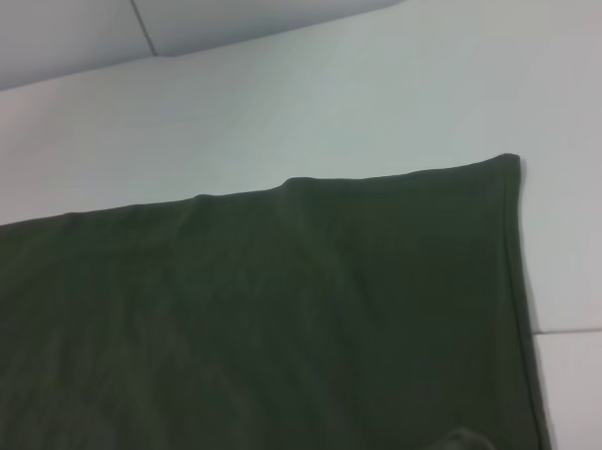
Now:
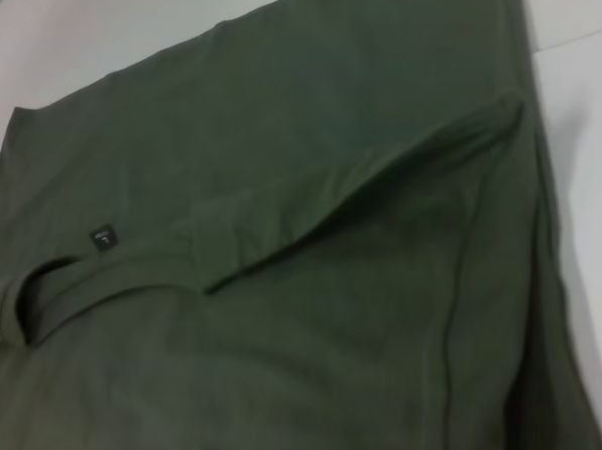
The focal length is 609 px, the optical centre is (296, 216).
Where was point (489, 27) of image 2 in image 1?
[487, 290]
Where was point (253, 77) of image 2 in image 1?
[229, 265]
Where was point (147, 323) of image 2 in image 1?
out of view
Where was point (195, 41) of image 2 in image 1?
[171, 206]
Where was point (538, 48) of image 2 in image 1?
[540, 330]
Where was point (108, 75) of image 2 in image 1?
[68, 213]
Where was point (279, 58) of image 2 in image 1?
[260, 254]
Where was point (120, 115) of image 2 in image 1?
[70, 264]
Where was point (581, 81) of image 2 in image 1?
[586, 383]
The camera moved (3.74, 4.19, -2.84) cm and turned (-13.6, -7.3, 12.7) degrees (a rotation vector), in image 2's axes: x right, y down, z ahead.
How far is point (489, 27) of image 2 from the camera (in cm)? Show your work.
Match in image 1: (487, 290)
Lens distortion: small
Corrected for the turn = (487, 290) rotated by (13.6, 7.3, -12.7) degrees = (574, 90)
Parallax in x = 574 - 489 = 85 px
Pixels from centre = 574 - 296 = 278 px
Depth = (focal length * move right - pixels from centre * move ahead) / parallax = (609 * 3.74 - 278 * (-2.84)) / 85 = (2277.66 - (-789.52)) / 85 = 3067.18 / 85 = 36.1 cm
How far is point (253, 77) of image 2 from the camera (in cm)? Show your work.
Match in image 1: (229, 265)
Lens distortion: small
Corrected for the turn = (229, 265) rotated by (13.6, 7.3, -12.7) degrees = (303, 126)
Parallax in x = 303 - 253 = 50 px
Pixels from centre = 303 - 296 = 7 px
Depth = (focal length * move right - pixels from centre * move ahead) / parallax = (609 * 3.74 - 7 * (-2.84)) / 50 = (2277.66 - (-19.88)) / 50 = 2297.54 / 50 = 46.0 cm
